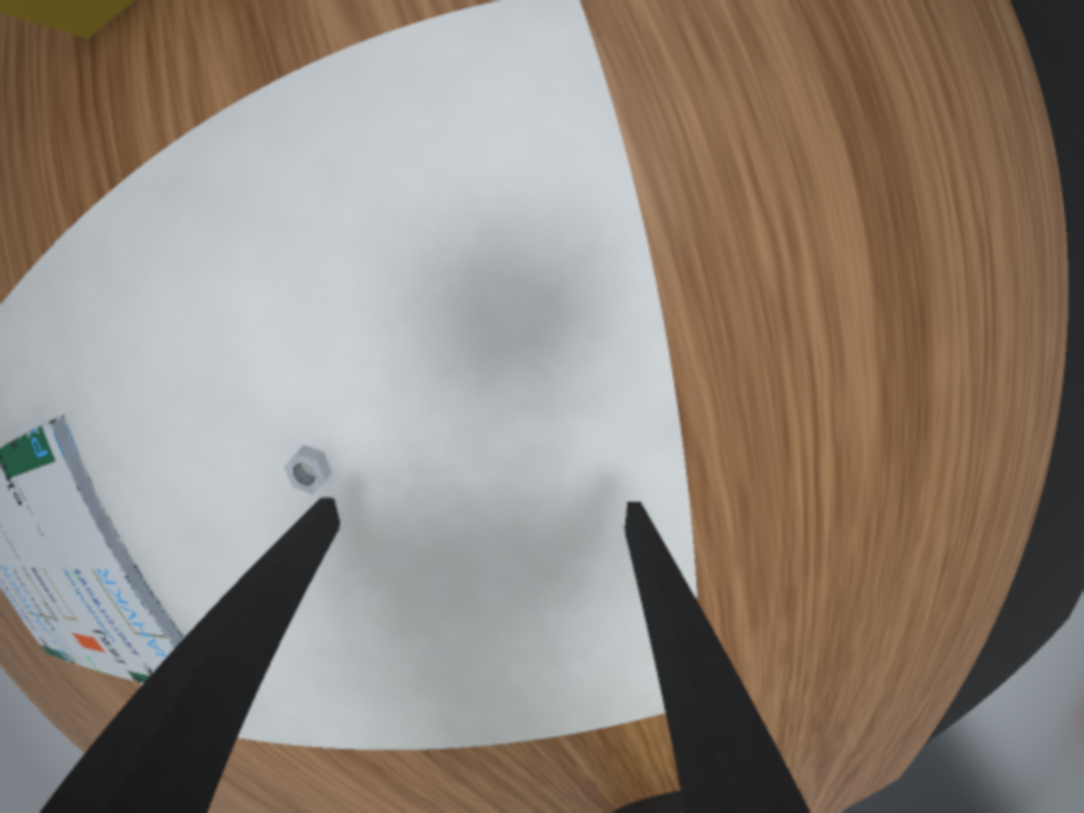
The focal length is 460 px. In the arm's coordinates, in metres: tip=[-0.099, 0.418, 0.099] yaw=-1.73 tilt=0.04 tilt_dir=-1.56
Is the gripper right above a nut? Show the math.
Nut: pixel (304, 476)
Going straight down, the gripper lands at: (482, 469)
Offset right in the picture ≈ -0.060 m
Offset up in the picture ≈ -0.001 m
Picture right, in the arm's axes = (cos(yaw), sin(yaw)) = (cos(-1.73), sin(-1.73)) = (-0.159, -0.987)
Picture up, in the arm's axes = (-sin(yaw), cos(yaw)) = (0.987, -0.159)
Move = offset right × picture right + offset up × picture up = -0.060 × (-0.159, -0.987) + (-0.001) × (0.987, -0.159) = (0.009, 0.059) m
Goal = tip + move = (-0.099, 0.418) + (0.009, 0.059) = (-0.090, 0.477) m
Length of the move = √(0.009² + 0.059²) = 0.060 m
Lined up (within 0.02 m)? 0.060 ≥ 0.02, so no
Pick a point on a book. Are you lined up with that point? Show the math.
Book: pixel (77, 563)
Going straight down, the gripper lands at: (482, 469)
Offset right in the picture ≈ -0.226 m
Offset up in the picture ≈ -0.059 m
Picture right, in the arm's axes = (cos(yaw), sin(yaw)) = (cos(-1.73), sin(-1.73)) = (-0.159, -0.987)
Picture up, in the arm's axes = (-sin(yaw), cos(yaw)) = (0.987, -0.159)
Move = offset right × picture right + offset up × picture up = -0.226 × (-0.159, -0.987) + (-0.059) × (0.987, -0.159) = (-0.022, 0.232) m
Goal = tip + move = (-0.099, 0.418) + (-0.022, 0.232) = (-0.121, 0.650) m
Length of the move = √((-0.022)² + 0.232²) = 0.233 m
Lined up (within 0.02 m)? 0.233 ≥ 0.02, so no
